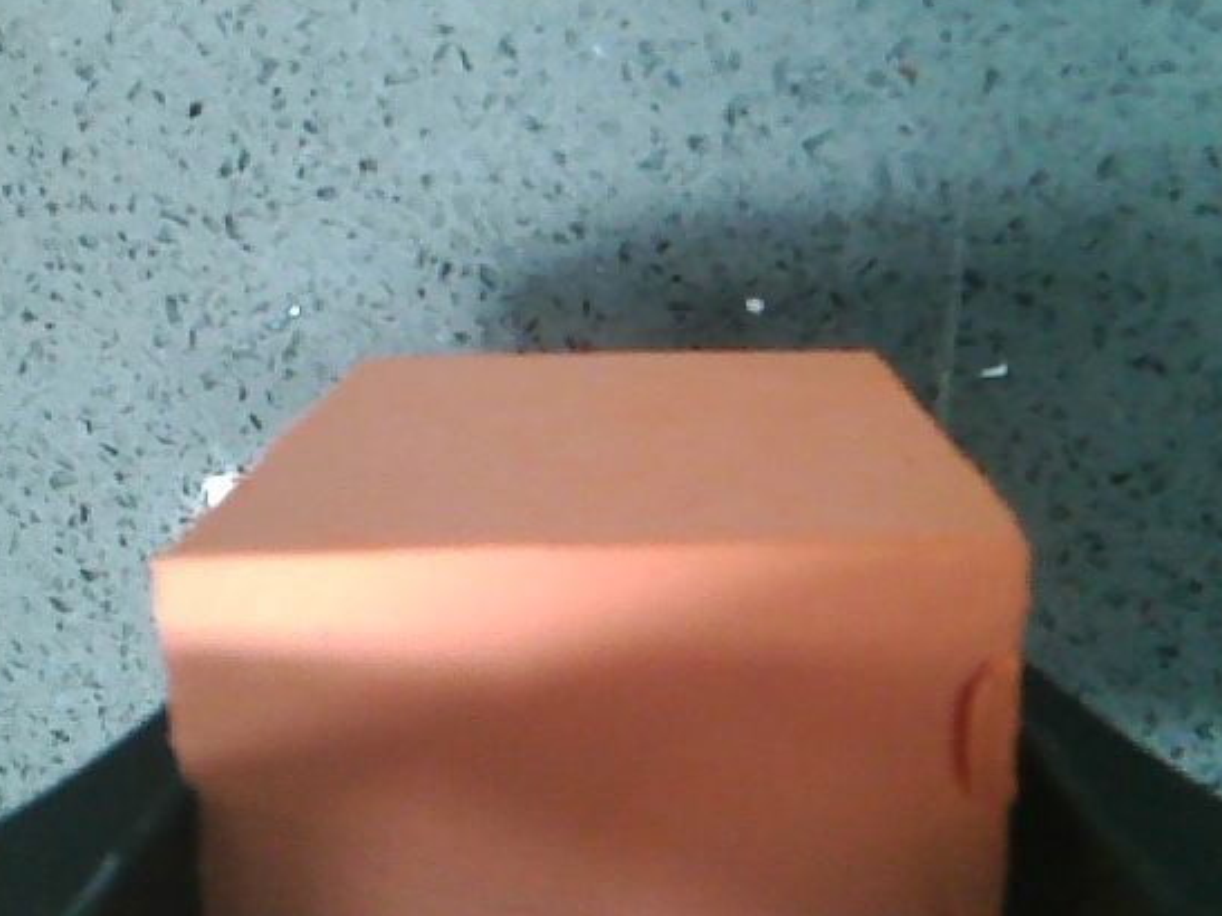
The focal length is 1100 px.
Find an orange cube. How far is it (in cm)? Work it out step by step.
Pixel: (631, 644)
Edge pixels: (164, 643), (1019, 643)
Size in pixels = 1019 - 164 = 855 px
Physical size ≈ 5.7 cm
Distance from the camera = focal length * physical size / size in pixels = 1100 * 5.7 / 855 = 7.3 cm
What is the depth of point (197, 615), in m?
0.073
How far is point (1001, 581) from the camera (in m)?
0.073
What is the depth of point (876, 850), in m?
0.070
